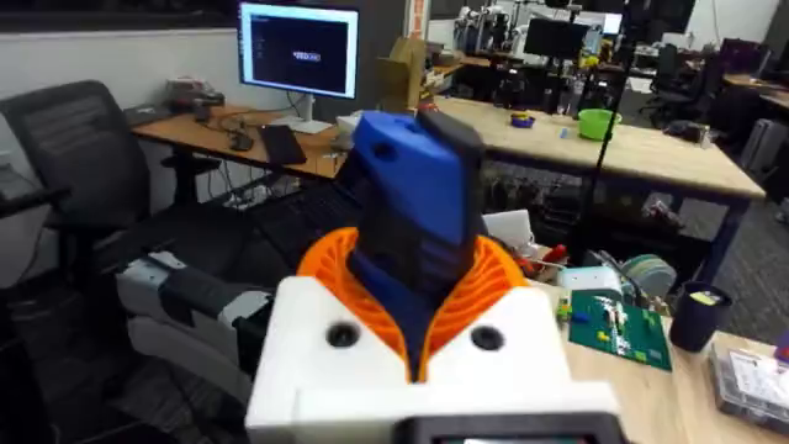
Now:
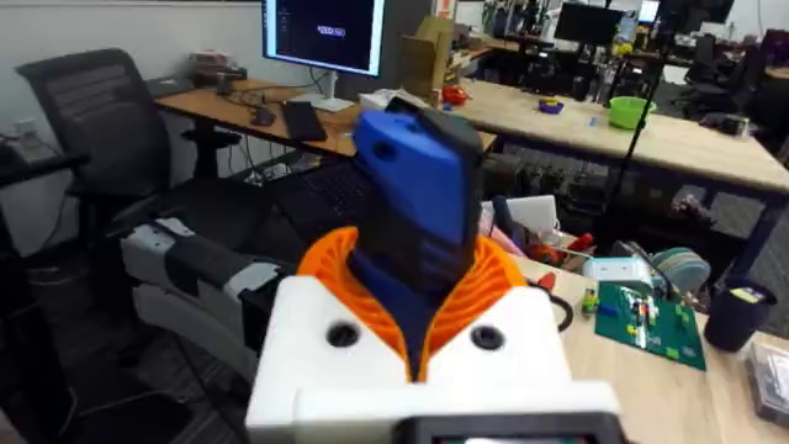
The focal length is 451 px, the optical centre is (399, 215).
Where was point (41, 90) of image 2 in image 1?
[18, 124]
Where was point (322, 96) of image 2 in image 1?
[300, 119]
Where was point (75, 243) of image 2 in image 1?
[54, 275]
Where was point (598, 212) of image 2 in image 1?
[573, 221]
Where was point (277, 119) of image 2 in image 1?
[256, 143]
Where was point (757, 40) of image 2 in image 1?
[715, 48]
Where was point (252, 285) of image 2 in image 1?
[245, 313]
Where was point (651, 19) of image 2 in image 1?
[615, 31]
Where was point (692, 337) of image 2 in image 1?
[658, 340]
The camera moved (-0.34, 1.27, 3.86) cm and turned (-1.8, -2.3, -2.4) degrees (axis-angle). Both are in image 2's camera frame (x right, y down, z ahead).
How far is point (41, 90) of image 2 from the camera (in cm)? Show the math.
Same point in image 1: (18, 124)
Lens distortion: small
Without the rotation = (18, 124) rotated by (1.8, 2.3, 2.4) degrees = (50, 97)
Shift in x = 50 - 41 = 9 px, too small to triangulate
Depth ≈ 140.5 cm
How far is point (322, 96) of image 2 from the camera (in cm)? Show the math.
Same point in image 1: (300, 119)
Lens distortion: small
Without the rotation = (300, 119) rotated by (1.8, 2.3, 2.4) degrees = (323, 101)
Shift in y = 101 - 96 = 5 px, too small to triangulate
Depth ≈ 217.4 cm
